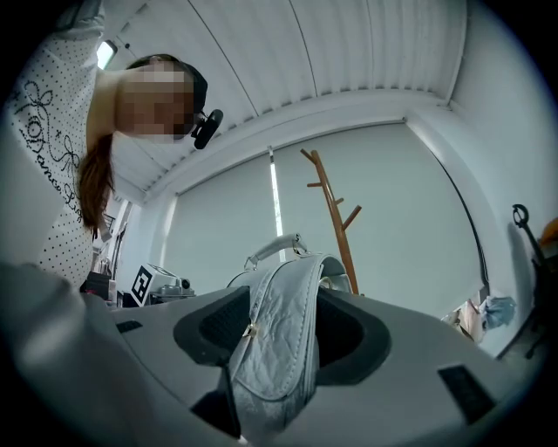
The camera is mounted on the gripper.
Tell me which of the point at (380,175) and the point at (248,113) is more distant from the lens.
The point at (248,113)
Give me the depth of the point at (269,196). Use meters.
1.20 m
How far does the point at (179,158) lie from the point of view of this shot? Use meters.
1.61 m
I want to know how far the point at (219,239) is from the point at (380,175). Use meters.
1.58 m
